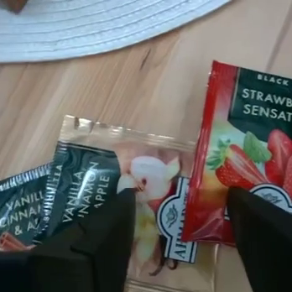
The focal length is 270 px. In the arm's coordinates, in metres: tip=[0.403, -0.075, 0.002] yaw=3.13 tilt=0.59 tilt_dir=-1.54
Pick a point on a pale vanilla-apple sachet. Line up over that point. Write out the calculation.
Pale vanilla-apple sachet: pixel (142, 180)
Going straight down, the gripper lands at: (184, 201)
Error right in the image ~ -0.018 m
Error up in the image ~ 0.010 m
Image right, in the arm's axes = (cos(yaw), sin(yaw)) = (cos(3.13), sin(3.13)) = (-1.000, 0.012)
Image up, in the arm's axes = (-sin(yaw), cos(yaw)) = (-0.012, -1.000)
Move = error right * image right + error up * image up = -0.018 * (-1.000, 0.012) + 0.010 * (-0.012, -1.000) = (0.018, -0.010) m
Goal = tip + move = (0.403, -0.075) + (0.018, -0.010) = (0.421, -0.085) m
Length of the move = sqrt(0.018**2 + (-0.010)**2) = 0.021 m
Already lined up (within 0.02 m)? 0.021 >= 0.02, so no
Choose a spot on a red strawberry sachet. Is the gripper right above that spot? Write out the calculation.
Red strawberry sachet: pixel (275, 159)
Going straight down, the gripper lands at: (184, 201)
Error right in the image ~ 0.037 m
Error up in the image ~ 0.016 m
Image right, in the arm's axes = (cos(yaw), sin(yaw)) = (cos(3.13), sin(3.13)) = (-1.000, 0.012)
Image up, in the arm's axes = (-sin(yaw), cos(yaw)) = (-0.012, -1.000)
Move = error right * image right + error up * image up = 0.037 * (-1.000, 0.012) + 0.016 * (-0.012, -1.000) = (-0.037, -0.016) m
Goal = tip + move = (0.403, -0.075) + (-0.037, -0.016) = (0.366, -0.091) m
Length of the move = sqrt((-0.037)**2 + (-0.016)**2) = 0.040 m
Lined up (within 0.02 m)? 0.040 >= 0.02, so no
